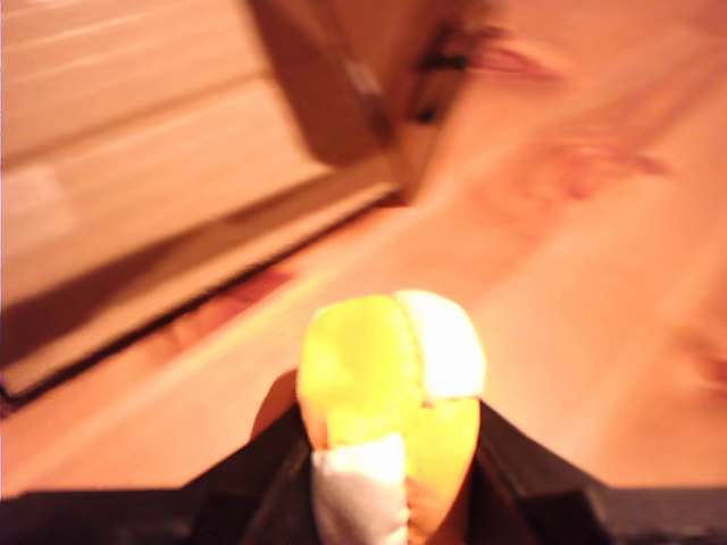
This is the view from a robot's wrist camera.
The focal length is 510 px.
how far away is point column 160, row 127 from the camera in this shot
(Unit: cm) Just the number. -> 15.0
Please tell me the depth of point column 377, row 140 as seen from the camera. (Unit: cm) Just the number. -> 18.8
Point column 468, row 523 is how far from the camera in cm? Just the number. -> 9.7
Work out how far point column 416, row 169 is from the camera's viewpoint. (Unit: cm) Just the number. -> 18.5
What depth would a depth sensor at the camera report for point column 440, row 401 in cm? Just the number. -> 8.8
